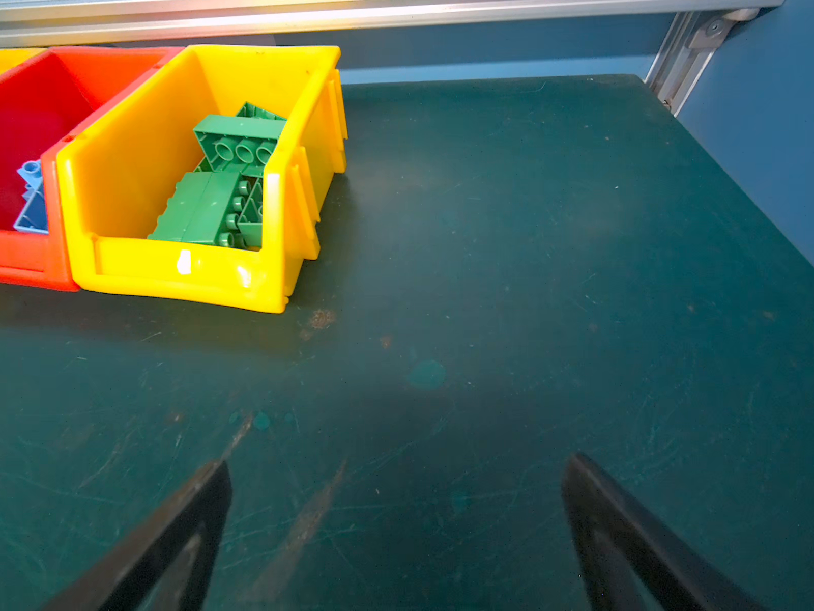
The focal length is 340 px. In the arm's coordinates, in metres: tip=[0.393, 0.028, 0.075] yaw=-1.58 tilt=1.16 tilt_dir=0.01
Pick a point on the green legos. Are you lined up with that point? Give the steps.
Green legos: at (220, 185)
Going straight down, the gripper lands at: (384, 520)
Gap right in the picture ≈ -0.105 m
Gap up in the picture ≈ 0.174 m
Picture right, in the arm's axes = (cos(yaw), sin(yaw)) = (cos(-1.58), sin(-1.58)) = (-0.009, -1.000)
Picture up, in the arm's axes = (-sin(yaw), cos(yaw)) = (1.000, -0.009)
Move = gap right × picture right + gap up × picture up = -0.105 × (-0.009, -1.000) + 0.174 × (1.000, -0.009) = (0.175, 0.103) m
New position = tip + move = (0.393, 0.028) + (0.175, 0.103) = (0.568, 0.131) m
Distance to move = √(0.175² + 0.103²) = 0.203 m
Lined up (within 0.02 m)? 0.203 ≥ 0.02, so no
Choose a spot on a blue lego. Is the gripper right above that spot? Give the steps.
Blue lego: at (32, 201)
Going straight down, the gripper lands at: (384, 520)
Gap right in the picture ≈ -0.203 m
Gap up in the picture ≈ 0.145 m
Picture right, in the arm's axes = (cos(yaw), sin(yaw)) = (cos(-1.58), sin(-1.58)) = (-0.009, -1.000)
Picture up, in the arm's axes = (-sin(yaw), cos(yaw)) = (1.000, -0.009)
Move = gap right × picture right + gap up × picture up = -0.203 × (-0.009, -1.000) + 0.145 × (1.000, -0.009) = (0.147, 0.202) m
New position = tip + move = (0.393, 0.028) + (0.147, 0.202) = (0.540, 0.230) m
Distance to move = √(0.147² + 0.202²) = 0.250 m
Lined up (within 0.02 m)? 0.250 ≥ 0.02, so no
